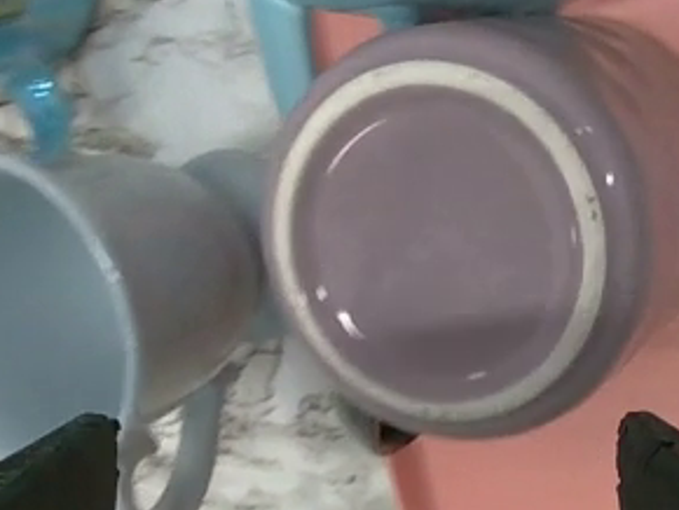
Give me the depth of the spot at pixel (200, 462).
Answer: Its depth is about 27.4 cm.
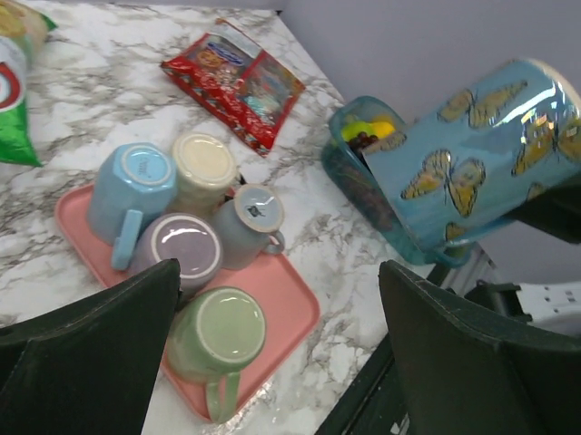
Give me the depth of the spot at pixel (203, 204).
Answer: Its depth is about 43.6 cm.
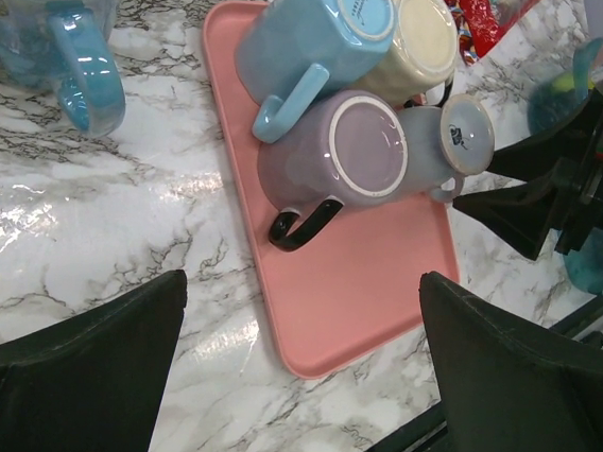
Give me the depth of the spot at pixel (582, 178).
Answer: Its depth is about 24.3 cm.
